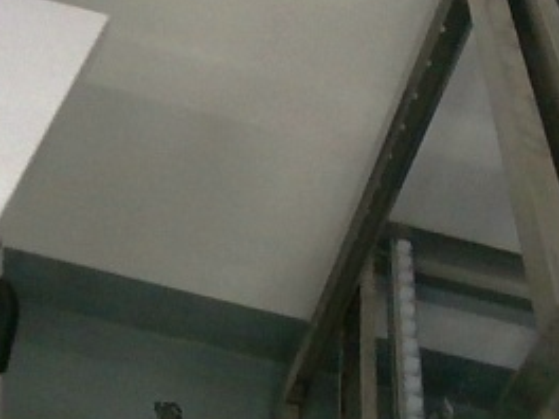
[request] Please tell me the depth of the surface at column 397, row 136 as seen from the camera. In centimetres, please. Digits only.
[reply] 114
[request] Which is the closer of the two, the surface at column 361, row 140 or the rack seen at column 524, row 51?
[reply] rack seen at column 524, row 51
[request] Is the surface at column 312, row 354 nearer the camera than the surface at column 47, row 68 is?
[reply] Nope
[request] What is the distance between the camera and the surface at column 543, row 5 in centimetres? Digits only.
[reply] 91
